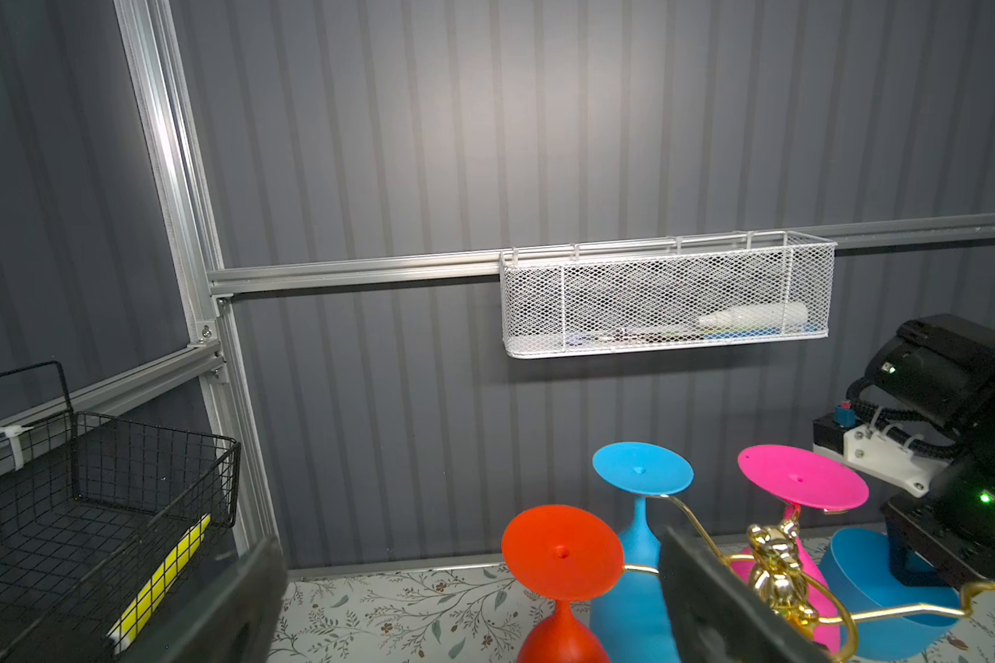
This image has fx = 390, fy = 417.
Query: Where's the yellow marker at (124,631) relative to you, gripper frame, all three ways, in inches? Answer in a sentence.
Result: The hand-frame displacement from the fingertips to the yellow marker is 9.0 in left, 7.6 in down and 3.5 in forward.
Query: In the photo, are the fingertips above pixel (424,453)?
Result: No.
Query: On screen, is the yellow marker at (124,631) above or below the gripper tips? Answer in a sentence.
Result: The yellow marker at (124,631) appears below the gripper tips in the photo.
